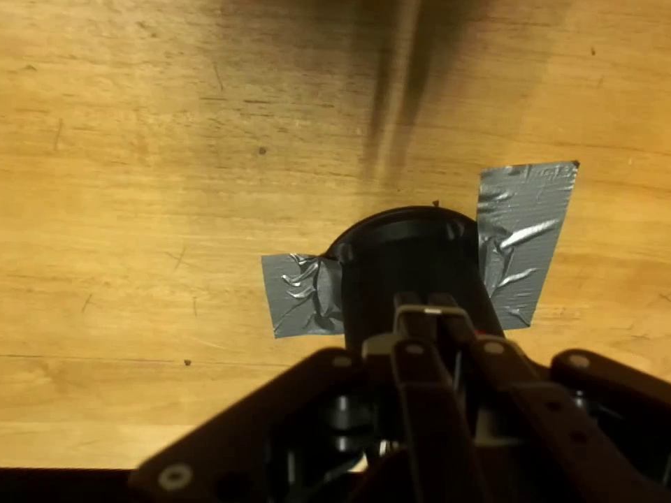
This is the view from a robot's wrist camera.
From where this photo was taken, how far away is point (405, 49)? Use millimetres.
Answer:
It's 214 millimetres away.
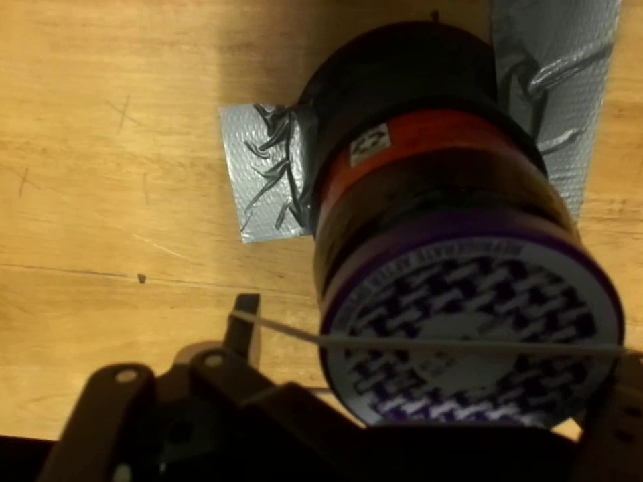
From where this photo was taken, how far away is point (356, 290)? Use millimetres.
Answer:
It's 110 millimetres away.
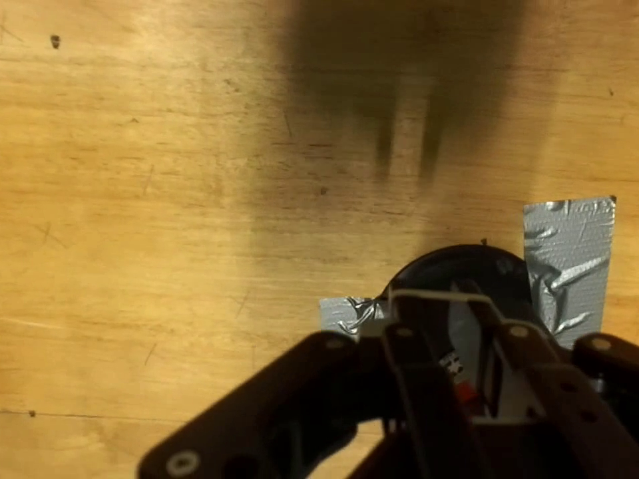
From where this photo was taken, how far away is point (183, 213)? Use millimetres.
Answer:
It's 266 millimetres away.
